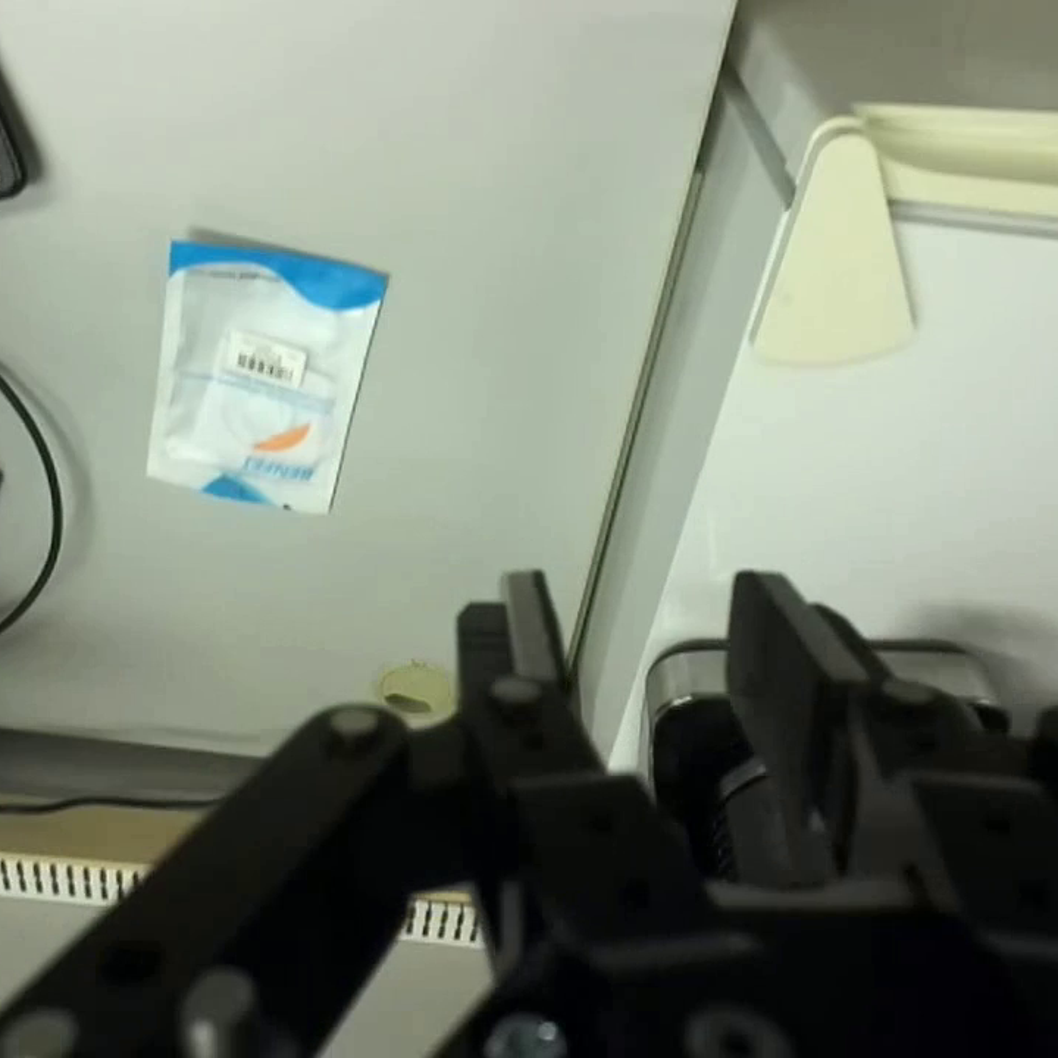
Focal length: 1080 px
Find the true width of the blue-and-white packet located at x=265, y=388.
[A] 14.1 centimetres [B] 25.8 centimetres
[A]
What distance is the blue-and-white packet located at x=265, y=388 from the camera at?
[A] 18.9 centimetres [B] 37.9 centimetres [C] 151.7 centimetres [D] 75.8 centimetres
[D]
